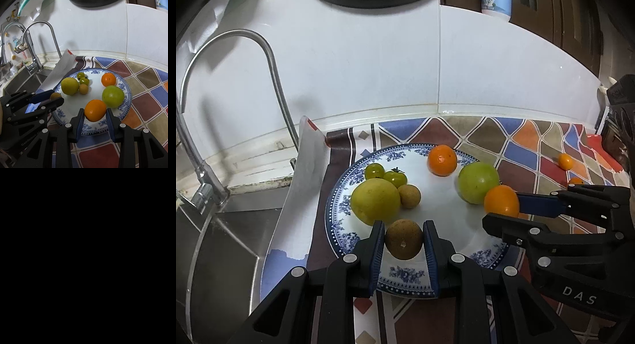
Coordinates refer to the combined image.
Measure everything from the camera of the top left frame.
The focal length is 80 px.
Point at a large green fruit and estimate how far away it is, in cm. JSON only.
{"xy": [113, 96], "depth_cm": 15.2}
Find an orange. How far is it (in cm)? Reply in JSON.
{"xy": [95, 110], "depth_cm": 10.3}
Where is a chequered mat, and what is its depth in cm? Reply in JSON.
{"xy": [152, 103], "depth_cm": 16.8}
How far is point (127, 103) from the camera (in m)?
0.168
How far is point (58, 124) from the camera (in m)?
0.148
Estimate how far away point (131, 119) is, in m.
0.151
